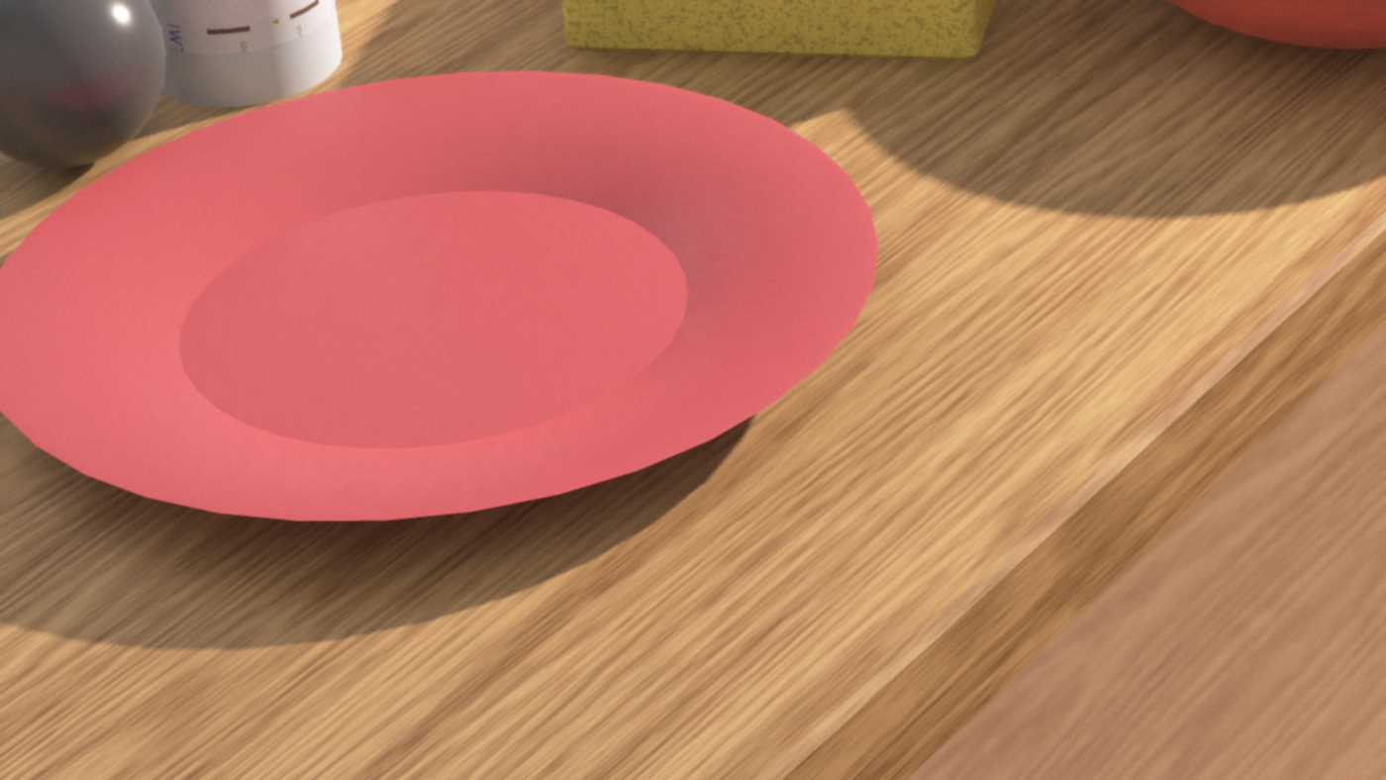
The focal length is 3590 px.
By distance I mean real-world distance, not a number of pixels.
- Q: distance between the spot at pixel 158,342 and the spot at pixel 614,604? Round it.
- Around 15 cm.
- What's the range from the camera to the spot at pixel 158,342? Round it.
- Around 81 cm.
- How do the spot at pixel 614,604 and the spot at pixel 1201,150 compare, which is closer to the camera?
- The spot at pixel 614,604.
